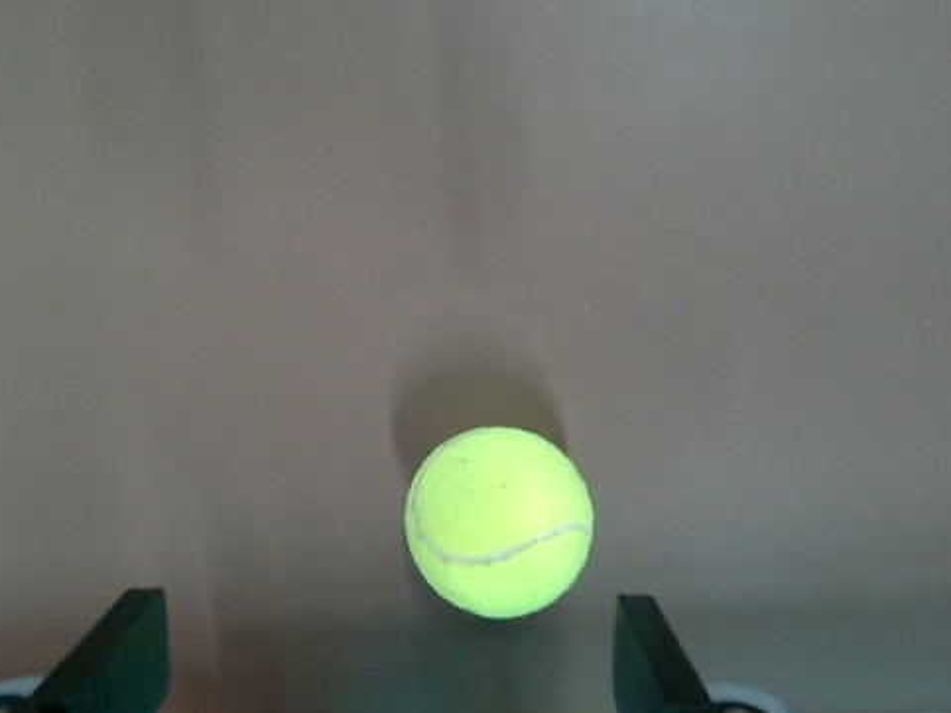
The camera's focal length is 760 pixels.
Find the true width of the tennis ball at [497, 518]. Answer in meters. Digits only.
Answer:
0.063
Camera-to-tennis ball at [497, 518] range, in meters? Digits only.
Answer:
0.245
